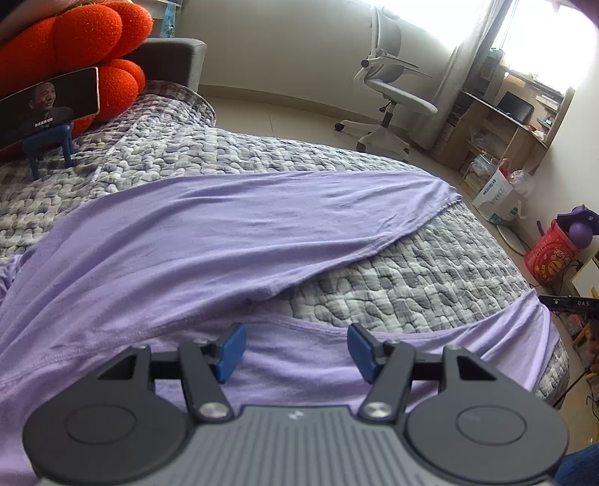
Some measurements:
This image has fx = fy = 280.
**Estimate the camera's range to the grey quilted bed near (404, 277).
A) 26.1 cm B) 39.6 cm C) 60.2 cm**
A

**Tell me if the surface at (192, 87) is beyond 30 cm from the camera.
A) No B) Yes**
B

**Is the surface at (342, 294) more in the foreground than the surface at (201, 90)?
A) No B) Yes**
B

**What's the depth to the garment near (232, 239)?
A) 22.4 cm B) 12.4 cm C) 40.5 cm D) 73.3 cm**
A

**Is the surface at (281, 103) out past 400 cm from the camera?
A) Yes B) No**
B

